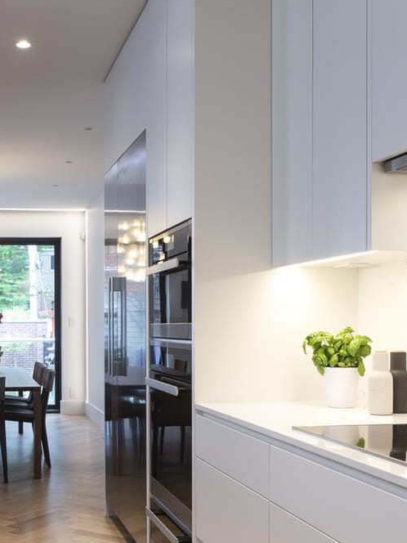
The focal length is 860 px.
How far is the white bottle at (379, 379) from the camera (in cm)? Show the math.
Edge pixels: (379, 350), (379, 416)
Physical size ≈ 19.6 cm
Size in the image = 416 - 350 = 66 px
Distance = focal length × physical size / size in the image = 860 × 19.6 / 66 = 255.4 cm
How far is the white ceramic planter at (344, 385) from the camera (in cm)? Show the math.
Edge pixels: (341, 367), (341, 409)
Physical size ≈ 13.2 cm
Size in the image = 409 - 367 = 42 px
Distance = focal length × physical size / size in the image = 860 × 13.2 / 42 = 270.3 cm
